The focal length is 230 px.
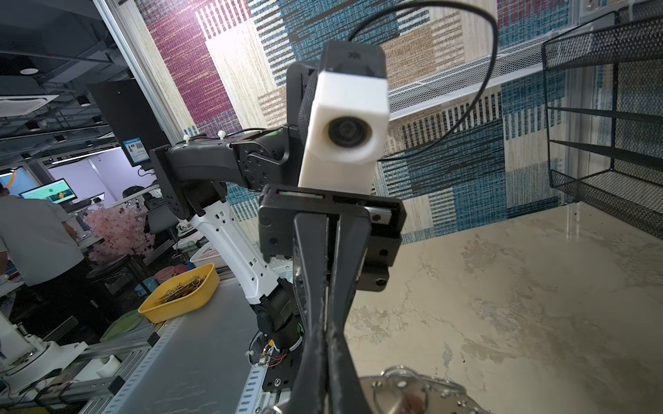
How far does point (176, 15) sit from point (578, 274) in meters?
1.036

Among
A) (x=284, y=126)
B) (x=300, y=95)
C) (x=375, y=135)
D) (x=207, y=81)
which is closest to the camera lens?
(x=375, y=135)

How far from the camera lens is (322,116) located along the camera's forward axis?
4.04 inches

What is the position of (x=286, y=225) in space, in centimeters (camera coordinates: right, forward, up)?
(-2.8, 15.4, -1.3)

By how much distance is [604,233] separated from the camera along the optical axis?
1.620ft

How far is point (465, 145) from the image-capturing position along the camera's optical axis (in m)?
0.636

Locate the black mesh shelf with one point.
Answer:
(609, 186)

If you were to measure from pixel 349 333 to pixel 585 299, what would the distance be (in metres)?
0.419

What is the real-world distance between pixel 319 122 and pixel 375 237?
92mm

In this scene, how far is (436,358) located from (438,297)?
128 millimetres

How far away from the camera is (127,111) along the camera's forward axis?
28.18 inches

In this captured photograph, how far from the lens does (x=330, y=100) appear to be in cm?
9.7

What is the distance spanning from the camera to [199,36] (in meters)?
0.599

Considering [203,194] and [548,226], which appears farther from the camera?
[548,226]

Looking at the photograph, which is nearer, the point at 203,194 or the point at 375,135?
the point at 375,135

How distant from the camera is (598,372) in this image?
31.3cm

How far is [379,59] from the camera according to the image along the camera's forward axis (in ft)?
0.320

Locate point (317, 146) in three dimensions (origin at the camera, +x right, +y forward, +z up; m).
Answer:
(-0.005, 0.120, 0.028)
